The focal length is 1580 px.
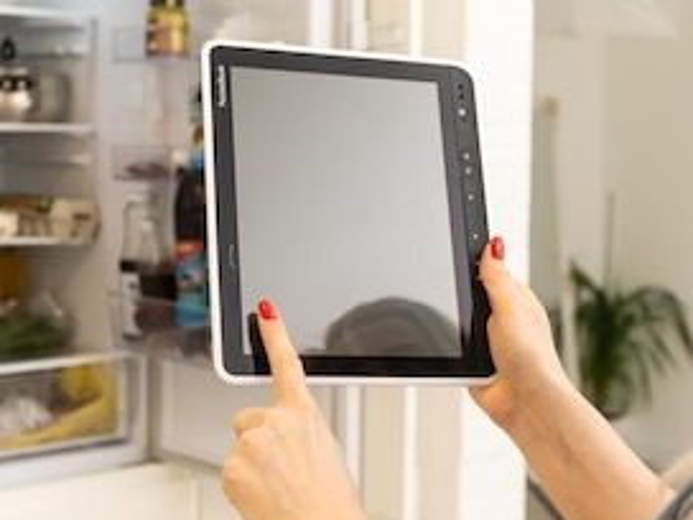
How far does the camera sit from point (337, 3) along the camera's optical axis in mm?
2285

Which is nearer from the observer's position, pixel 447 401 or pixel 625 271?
pixel 447 401

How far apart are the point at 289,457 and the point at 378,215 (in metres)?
0.40

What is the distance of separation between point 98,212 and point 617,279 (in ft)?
12.9

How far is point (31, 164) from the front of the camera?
2863mm

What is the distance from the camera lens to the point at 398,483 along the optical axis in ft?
7.64

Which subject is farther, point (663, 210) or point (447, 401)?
point (663, 210)

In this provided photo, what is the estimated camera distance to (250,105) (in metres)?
1.41

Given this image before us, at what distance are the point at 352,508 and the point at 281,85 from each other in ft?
1.70

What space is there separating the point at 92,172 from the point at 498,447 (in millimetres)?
900

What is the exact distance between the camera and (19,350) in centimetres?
270

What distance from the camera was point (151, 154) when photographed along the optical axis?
257 centimetres

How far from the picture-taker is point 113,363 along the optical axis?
269cm

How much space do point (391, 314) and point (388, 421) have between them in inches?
39.9

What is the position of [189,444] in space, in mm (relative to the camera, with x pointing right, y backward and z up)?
(-257, -2603, -304)

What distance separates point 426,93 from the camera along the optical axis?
1470 mm

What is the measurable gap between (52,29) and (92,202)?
32cm

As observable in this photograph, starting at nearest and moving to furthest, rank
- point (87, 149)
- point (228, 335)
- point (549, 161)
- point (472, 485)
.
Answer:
1. point (228, 335)
2. point (472, 485)
3. point (87, 149)
4. point (549, 161)

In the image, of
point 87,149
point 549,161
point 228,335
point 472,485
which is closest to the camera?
point 228,335

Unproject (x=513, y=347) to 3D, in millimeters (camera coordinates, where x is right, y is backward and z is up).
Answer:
(135, -1274, -71)

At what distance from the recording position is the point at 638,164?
6.32 meters

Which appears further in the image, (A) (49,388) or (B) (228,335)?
(A) (49,388)

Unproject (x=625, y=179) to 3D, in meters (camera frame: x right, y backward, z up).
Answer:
(1.13, -6.37, 0.33)
